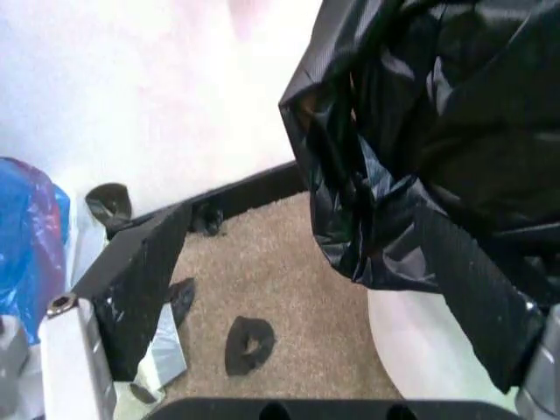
**Question:** the depth at the surface at [180, 160]?
(A) 18.4 in (B) 12.9 in (C) 26.1 in (D) 9.1 in
**Answer:** A

**Question:** the depth at the surface at [153, 158]?
(A) 8.8 in (B) 17.8 in (C) 6.1 in (D) 12.5 in
**Answer:** B

**Question:** the depth at the surface at [31, 27]?
(A) 7.6 in (B) 13.7 in (C) 4.2 in
**Answer:** B

**Question:** the depth at the surface at [224, 297]?
(A) 16.2 in (B) 32.3 in
**Answer:** A

**Question:** the depth at the surface at [309, 264]?
(A) 25.4 in (B) 16.8 in (C) 38.4 in
**Answer:** B

**Question:** the depth at the surface at [22, 136]?
(A) 73.3 in (B) 159.6 in (C) 15.5 in (D) 33.7 in
**Answer:** C

